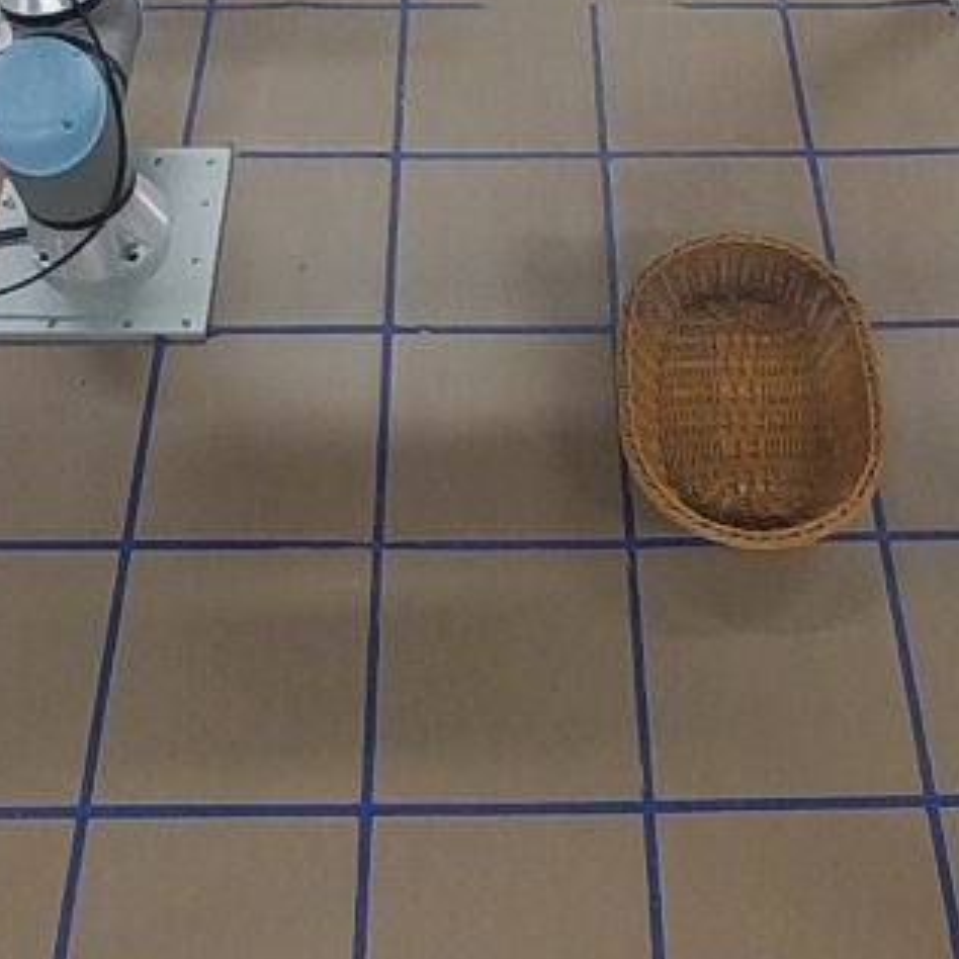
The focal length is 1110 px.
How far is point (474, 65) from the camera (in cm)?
137.6
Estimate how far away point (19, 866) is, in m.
0.927
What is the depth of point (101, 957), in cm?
89.0
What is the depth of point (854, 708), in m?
0.983
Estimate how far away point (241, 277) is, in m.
1.220
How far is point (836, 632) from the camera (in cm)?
102.0
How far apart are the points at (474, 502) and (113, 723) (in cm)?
38.1
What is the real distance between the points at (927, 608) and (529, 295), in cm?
50.2
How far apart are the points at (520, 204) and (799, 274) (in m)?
0.322
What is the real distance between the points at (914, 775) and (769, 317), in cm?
46.3
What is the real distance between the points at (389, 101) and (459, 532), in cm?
56.1
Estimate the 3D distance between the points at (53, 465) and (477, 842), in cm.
55.0
